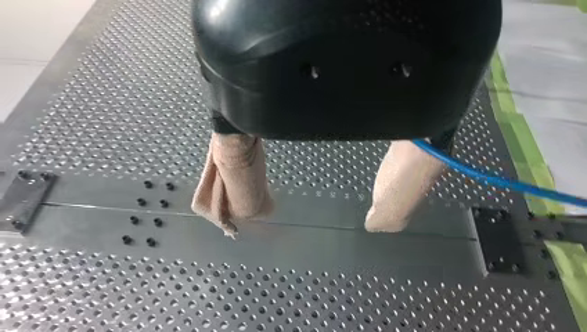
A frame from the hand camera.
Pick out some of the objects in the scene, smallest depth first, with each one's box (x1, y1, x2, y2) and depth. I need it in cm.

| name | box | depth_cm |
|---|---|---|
| black metal plate | [472, 208, 526, 274] | 53.5 |
| black metal plate | [0, 170, 57, 234] | 54.9 |
| green tape | [487, 53, 565, 214] | 63.7 |

